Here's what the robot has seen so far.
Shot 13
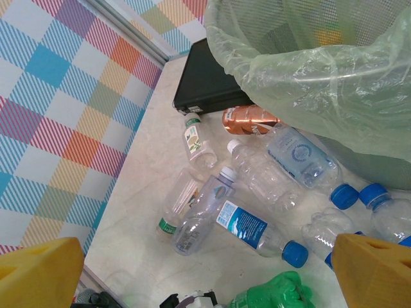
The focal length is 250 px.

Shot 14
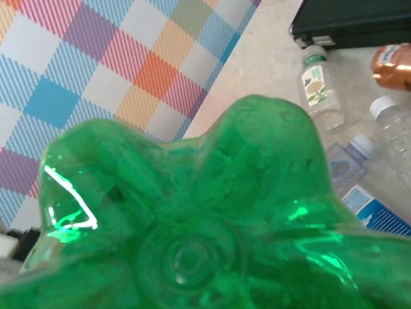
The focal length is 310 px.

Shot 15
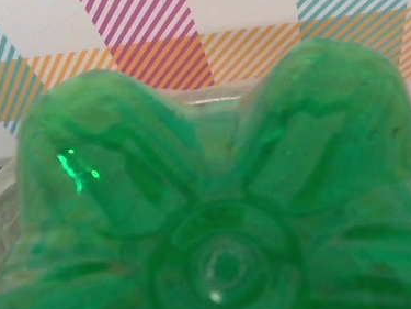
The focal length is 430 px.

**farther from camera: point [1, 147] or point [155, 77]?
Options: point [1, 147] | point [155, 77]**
point [1, 147]

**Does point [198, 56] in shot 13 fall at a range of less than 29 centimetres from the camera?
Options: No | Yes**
No

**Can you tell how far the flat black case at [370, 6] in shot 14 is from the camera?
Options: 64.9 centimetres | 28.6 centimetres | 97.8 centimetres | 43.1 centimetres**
43.1 centimetres

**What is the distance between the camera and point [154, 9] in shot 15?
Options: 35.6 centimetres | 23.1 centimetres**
35.6 centimetres

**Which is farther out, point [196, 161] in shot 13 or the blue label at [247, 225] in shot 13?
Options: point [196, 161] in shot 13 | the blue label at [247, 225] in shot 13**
point [196, 161] in shot 13

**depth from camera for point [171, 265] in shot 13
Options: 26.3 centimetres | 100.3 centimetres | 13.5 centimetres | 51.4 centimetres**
51.4 centimetres

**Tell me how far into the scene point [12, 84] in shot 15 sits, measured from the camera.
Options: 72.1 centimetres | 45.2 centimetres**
45.2 centimetres

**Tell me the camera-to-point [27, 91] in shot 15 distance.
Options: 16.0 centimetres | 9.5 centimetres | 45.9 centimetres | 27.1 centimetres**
45.9 centimetres

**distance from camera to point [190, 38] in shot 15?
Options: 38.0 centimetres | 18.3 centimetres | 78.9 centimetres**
38.0 centimetres

